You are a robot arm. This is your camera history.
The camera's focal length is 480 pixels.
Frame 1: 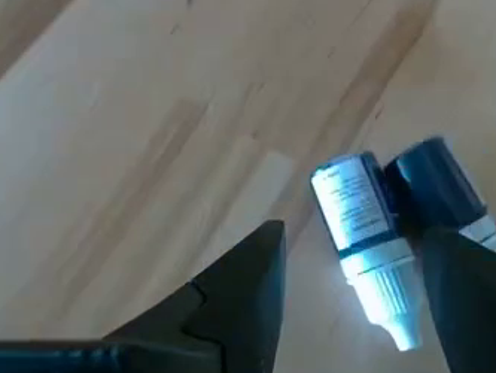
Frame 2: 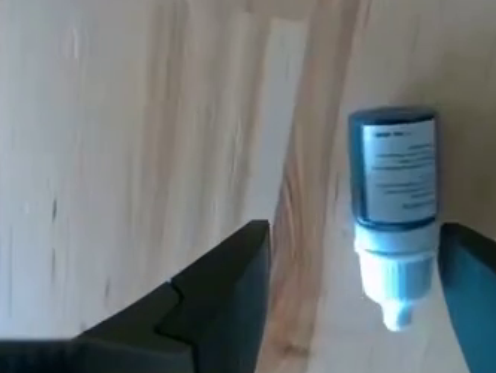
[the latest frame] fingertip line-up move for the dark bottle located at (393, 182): 6 mm right, 15 mm up
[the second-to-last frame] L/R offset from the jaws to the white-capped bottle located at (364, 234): 1 mm right
